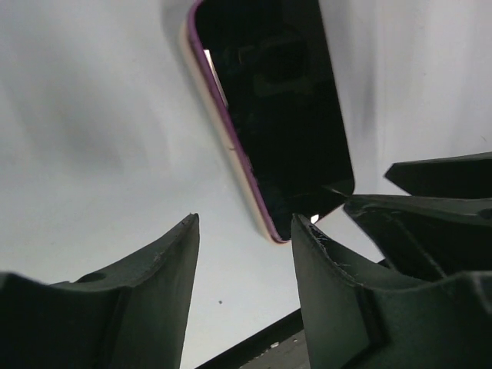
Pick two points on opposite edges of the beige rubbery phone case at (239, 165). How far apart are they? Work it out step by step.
Actual size ≈ 13.8 cm
Edge pixels: (180, 30), (274, 243)
Size in the image = sqrt((274 - 180)^2 + (243 - 30)^2) = 233 px
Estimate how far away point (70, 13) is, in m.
0.128
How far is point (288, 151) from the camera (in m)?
0.178
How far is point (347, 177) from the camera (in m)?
0.207
